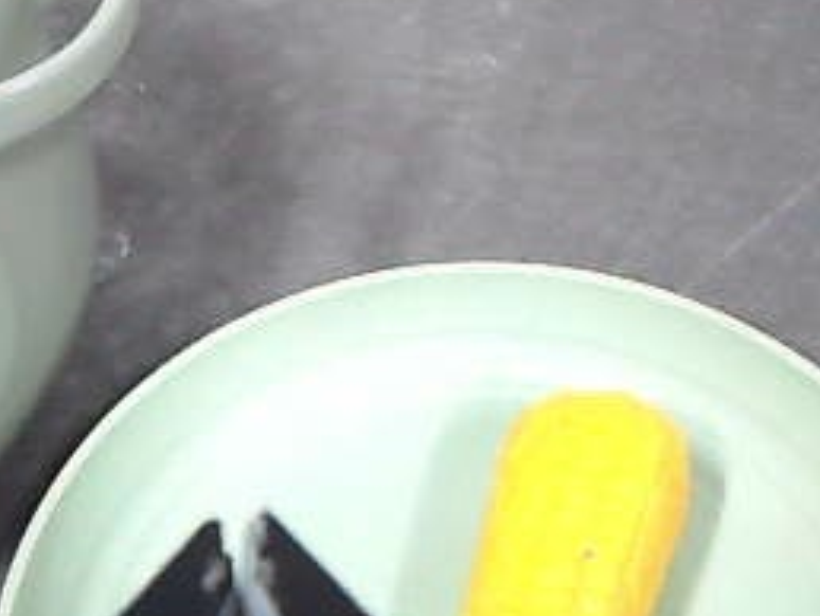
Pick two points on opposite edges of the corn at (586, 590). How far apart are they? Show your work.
Real size ≈ 3.6 cm
Opposite edges: (475, 558), (655, 610)
Size in pixels = √((655 - 475)² + (610 - 558)²) = 187 px
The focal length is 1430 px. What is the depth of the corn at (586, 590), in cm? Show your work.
Depth = focal length × real size / size in pixels = 1430 × 3.6 / 187 = 27.5 cm
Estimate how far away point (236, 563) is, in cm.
12.2
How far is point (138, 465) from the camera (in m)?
0.337
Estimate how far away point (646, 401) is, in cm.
30.2
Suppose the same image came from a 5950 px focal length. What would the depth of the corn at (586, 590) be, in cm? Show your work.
Depth = focal length × real size / size in pixels = 5950 × 3.6 / 187 = 114.5 cm
